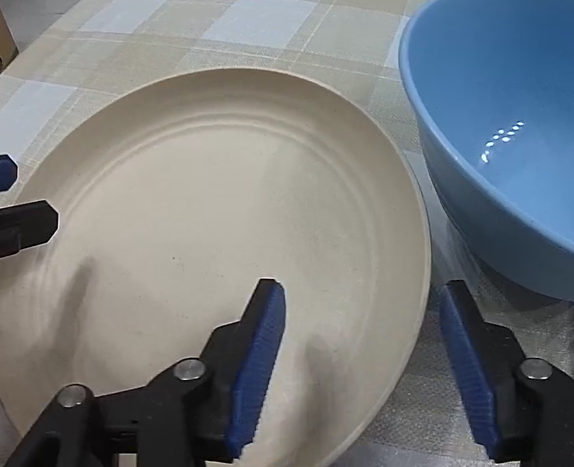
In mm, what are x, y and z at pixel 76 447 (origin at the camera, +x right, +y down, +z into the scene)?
(-39, 38, 59)

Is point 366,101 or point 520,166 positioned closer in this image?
point 520,166

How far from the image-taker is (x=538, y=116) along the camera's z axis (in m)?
0.190

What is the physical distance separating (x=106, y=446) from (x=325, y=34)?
11.91 inches

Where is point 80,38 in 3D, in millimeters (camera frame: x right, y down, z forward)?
(-211, -179, 334)

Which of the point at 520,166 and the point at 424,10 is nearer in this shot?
the point at 424,10

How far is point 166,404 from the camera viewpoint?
0.231 ft

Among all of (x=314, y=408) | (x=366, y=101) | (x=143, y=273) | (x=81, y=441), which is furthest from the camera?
(x=366, y=101)

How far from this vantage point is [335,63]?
0.272m

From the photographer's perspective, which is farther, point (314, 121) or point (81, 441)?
point (314, 121)

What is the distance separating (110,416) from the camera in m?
0.073

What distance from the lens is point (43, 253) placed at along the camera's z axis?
0.189 m

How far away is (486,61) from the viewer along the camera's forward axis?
0.175 metres

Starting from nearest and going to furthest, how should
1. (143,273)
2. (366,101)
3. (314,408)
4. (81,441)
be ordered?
1. (81,441)
2. (314,408)
3. (143,273)
4. (366,101)

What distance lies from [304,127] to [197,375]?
0.147m

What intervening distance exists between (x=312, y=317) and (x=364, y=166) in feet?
0.223

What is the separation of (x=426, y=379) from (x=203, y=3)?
35.7 cm

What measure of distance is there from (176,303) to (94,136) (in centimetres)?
10.6

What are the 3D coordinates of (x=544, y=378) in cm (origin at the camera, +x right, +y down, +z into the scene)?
(4.8, 3.0, 6.6)

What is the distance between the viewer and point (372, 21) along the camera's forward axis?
0.301 meters

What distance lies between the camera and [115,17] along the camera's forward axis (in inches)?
13.68

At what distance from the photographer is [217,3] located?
13.27 inches

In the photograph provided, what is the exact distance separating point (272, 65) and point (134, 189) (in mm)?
133
